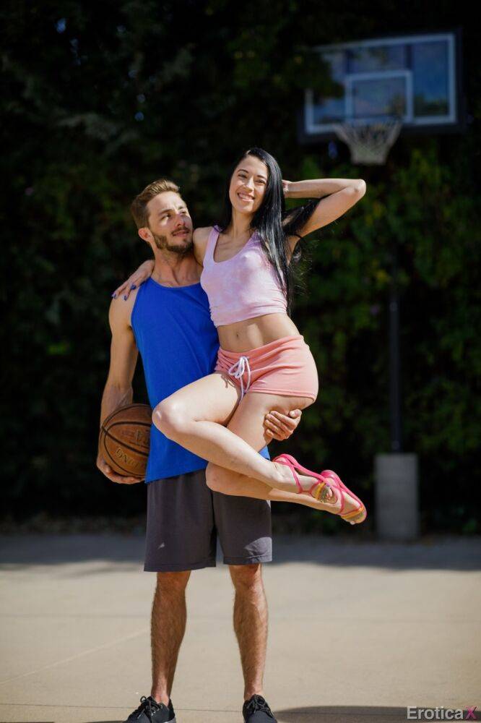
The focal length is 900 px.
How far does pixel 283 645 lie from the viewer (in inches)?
186

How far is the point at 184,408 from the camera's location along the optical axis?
332 cm

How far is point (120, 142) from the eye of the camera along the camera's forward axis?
29.8ft

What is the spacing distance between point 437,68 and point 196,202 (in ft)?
9.13

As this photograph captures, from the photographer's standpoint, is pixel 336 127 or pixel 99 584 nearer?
pixel 99 584

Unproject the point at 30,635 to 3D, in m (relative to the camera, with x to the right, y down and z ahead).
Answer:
(-1.16, 1.52, 4.99)

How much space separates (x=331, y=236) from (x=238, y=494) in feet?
19.0

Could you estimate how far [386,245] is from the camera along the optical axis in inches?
349

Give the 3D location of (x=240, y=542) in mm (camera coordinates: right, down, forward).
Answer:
(-1, 697, 3475)

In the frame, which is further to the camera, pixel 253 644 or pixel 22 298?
pixel 22 298

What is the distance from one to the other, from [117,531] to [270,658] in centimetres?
507

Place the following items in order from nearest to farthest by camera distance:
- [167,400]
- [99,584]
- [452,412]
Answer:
[167,400] → [99,584] → [452,412]

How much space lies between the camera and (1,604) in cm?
587

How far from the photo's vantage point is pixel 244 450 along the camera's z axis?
10.9 ft

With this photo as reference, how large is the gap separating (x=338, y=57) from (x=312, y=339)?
2899 mm

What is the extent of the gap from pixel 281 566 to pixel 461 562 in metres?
1.43

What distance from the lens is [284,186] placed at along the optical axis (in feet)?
12.5

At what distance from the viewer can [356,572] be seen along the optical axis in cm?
688

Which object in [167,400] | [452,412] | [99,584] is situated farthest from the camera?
[452,412]

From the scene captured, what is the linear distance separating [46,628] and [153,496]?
198 centimetres

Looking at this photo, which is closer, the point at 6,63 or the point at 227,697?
the point at 227,697

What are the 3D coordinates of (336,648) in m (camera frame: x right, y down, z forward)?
(0.49, 1.46, 4.60)

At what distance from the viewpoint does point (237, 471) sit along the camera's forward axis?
3312 mm
